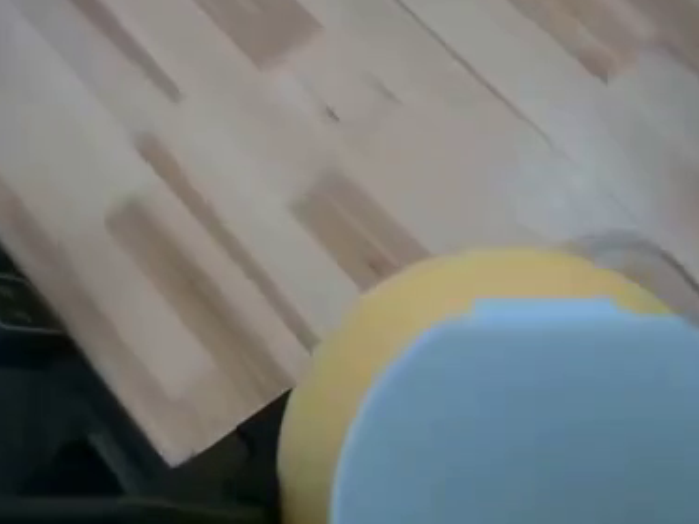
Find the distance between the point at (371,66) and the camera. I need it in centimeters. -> 36.1 cm
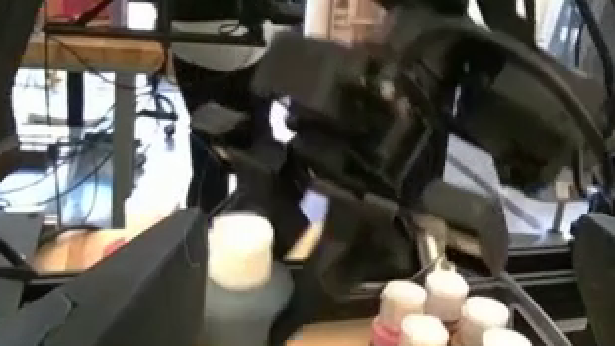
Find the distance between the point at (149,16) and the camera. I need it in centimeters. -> 190.6 cm
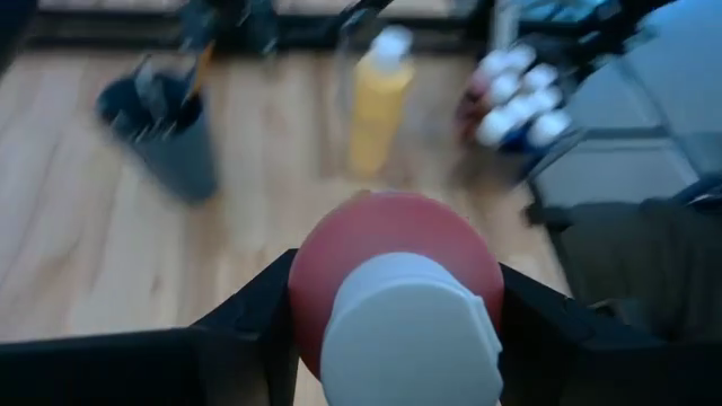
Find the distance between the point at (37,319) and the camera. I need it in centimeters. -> 31.4 cm
